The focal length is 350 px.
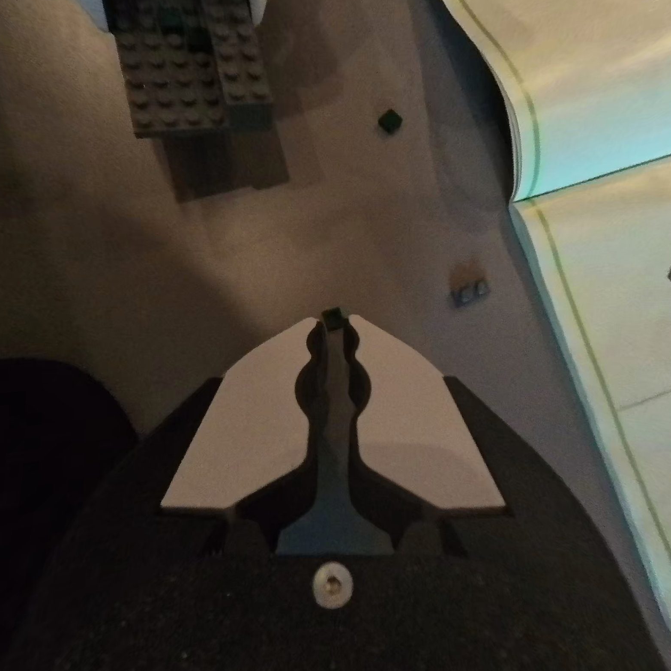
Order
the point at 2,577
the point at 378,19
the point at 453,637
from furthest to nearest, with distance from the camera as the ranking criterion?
the point at 378,19 > the point at 2,577 > the point at 453,637

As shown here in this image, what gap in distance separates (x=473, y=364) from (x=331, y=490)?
0.080 m

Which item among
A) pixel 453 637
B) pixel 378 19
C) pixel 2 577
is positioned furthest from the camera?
pixel 378 19

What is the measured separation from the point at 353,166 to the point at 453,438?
0.426ft

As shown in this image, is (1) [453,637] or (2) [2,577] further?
(2) [2,577]

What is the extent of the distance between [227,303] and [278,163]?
0.067m

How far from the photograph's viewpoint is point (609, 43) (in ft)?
0.490

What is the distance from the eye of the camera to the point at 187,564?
0.051 m

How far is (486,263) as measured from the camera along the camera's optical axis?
15.6cm

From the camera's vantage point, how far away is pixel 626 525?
0.474 ft

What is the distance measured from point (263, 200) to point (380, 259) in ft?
0.190

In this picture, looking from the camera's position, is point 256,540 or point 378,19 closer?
point 256,540

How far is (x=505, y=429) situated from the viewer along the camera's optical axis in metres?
0.079

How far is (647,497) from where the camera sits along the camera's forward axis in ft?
0.473

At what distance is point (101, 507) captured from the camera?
0.063m

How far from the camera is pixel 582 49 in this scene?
14.8cm

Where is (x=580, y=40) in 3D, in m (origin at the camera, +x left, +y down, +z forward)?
(-0.104, -0.124, 0.150)

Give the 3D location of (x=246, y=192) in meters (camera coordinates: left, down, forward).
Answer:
(0.039, -0.063, 0.154)

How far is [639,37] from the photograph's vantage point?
0.150m

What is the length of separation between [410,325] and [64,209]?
0.156 metres

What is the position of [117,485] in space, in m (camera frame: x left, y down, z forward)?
(0.042, 0.029, 0.066)

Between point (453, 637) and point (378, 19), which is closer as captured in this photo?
point (453, 637)

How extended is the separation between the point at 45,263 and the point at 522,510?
7.33 inches
